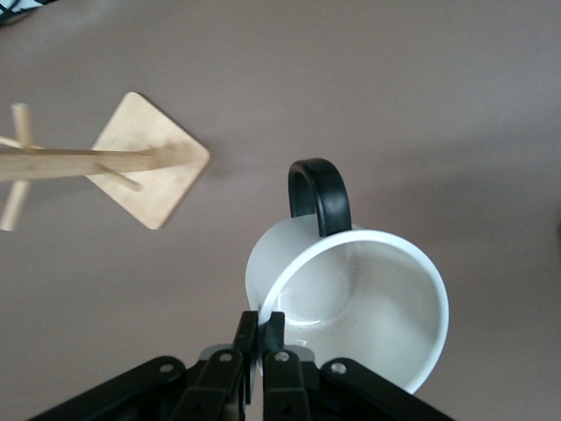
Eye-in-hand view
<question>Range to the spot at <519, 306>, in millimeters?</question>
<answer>About 501 mm.</answer>
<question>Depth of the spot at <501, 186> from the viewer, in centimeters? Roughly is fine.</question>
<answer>I'd estimate 48 cm.</answer>
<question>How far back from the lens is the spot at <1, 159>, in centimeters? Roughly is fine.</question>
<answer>Around 28 cm.</answer>
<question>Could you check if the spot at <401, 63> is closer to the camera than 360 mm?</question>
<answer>No.</answer>
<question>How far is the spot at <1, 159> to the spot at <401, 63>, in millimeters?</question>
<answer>About 470 mm apart.</answer>
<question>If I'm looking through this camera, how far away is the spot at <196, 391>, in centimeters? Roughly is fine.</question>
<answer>Looks like 9 cm.</answer>
